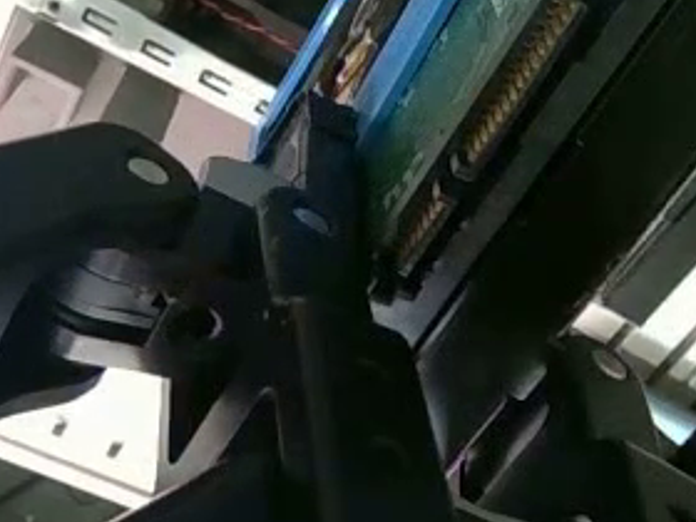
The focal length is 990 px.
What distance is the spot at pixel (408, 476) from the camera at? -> about 8 cm
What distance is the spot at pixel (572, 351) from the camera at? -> about 13 cm
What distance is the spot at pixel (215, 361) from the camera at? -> about 11 cm
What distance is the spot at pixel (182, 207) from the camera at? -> about 11 cm
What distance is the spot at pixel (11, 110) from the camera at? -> about 50 cm
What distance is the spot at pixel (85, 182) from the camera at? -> about 10 cm
